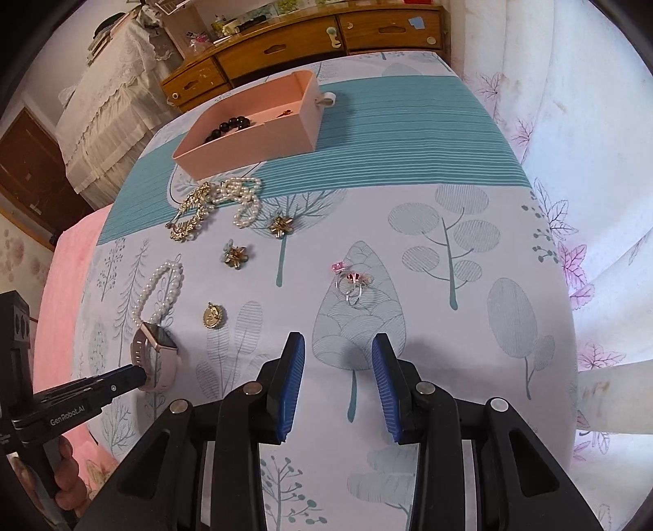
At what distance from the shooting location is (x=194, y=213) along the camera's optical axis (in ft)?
0.794

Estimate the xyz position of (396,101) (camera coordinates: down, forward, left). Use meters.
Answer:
(-0.215, 0.239, -0.071)

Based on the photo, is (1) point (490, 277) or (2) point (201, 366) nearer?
(1) point (490, 277)

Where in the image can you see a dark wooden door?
(29, 172)

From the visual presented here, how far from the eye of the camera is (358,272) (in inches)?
6.70

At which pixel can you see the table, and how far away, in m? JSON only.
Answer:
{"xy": [449, 228], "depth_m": 0.166}

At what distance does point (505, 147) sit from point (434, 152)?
0.082 meters

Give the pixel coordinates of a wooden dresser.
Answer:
[309,44]

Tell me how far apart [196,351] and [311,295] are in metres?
0.110

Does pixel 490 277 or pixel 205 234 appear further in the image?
pixel 205 234

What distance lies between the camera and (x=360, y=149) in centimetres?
21.5

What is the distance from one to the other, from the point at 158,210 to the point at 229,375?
0.262 meters

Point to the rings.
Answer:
(354,281)

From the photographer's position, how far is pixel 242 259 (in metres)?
0.196

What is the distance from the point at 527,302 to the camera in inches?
5.24

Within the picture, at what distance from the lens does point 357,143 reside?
22.0 centimetres

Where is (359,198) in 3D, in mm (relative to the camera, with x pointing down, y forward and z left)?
(-66, 193, -18)

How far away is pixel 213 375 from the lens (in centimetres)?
16.7

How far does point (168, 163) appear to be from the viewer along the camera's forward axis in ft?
1.062

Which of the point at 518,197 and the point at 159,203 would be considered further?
the point at 159,203

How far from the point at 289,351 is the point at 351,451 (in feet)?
0.273
